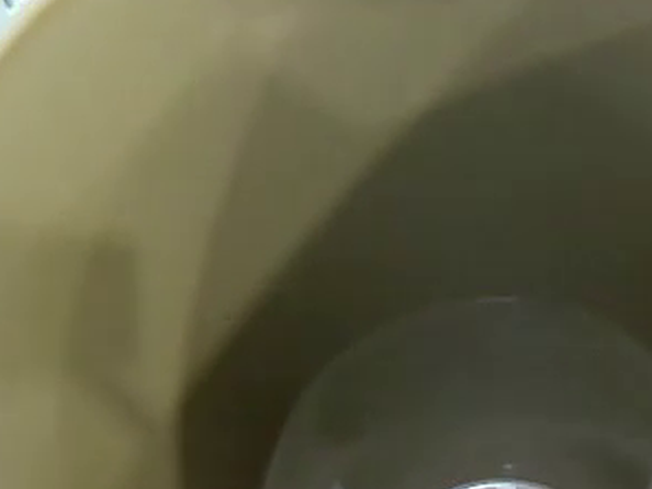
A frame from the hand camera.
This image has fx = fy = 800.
Operator: what is distance of pixel x=9, y=253 to the camera
No need to be exact. Don't use digits.
Robot: Four inches
Operator: Find the distance between pixel x=490, y=316 and the camera. No need to be exact. Don't use digits.
Robot: Six inches
Operator: From pixel x=9, y=253, how far is pixel x=600, y=356? No need to be exact. Don't use digits.
Robot: Four inches
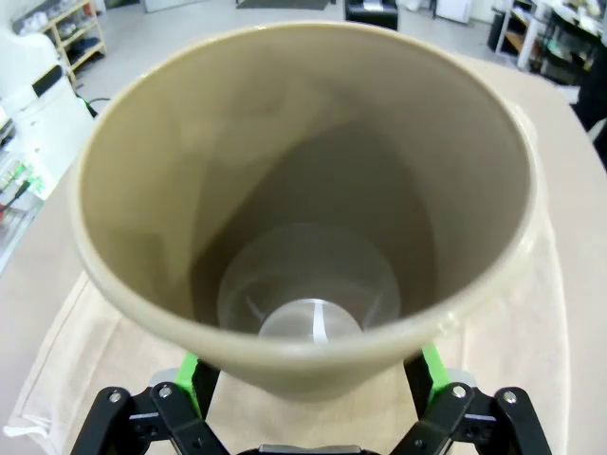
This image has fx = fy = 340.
Operator: what is distance of pixel x=563, y=55 to the camera
No need to be exact. Don't use digits.
Robot: Sixty-three inches
Operator: Find the distance between pixel x=252, y=414 and the camera. No need to be exact. Don't use digits.
Robot: Seven inches
Operator: From pixel x=170, y=34, how far is pixel x=252, y=414? No need to be exact. Don't use digits.
Robot: One hundred twenty-nine inches
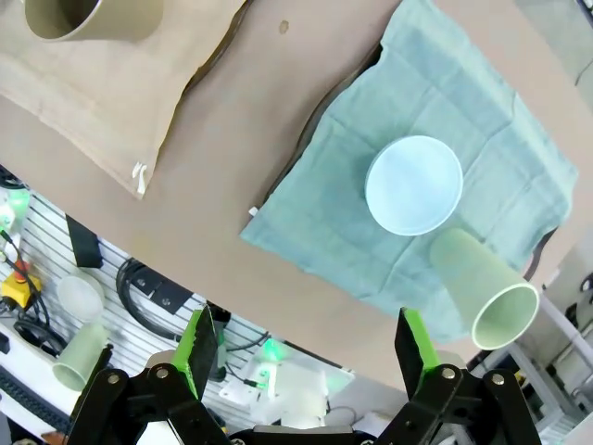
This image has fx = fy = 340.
Operator: what is distance of pixel x=191, y=128 to the camera
No need to be exact. Don't use digits.
Robot: Fourteen inches
Operator: Find the distance between pixel x=284, y=257 and the camera. No need to be exact. Don't use digits.
Robot: Seventeen inches
Operator: From pixel x=158, y=120, how far is pixel x=312, y=418? No need to be exact. Don't use digits.
Robot: Twenty-two inches
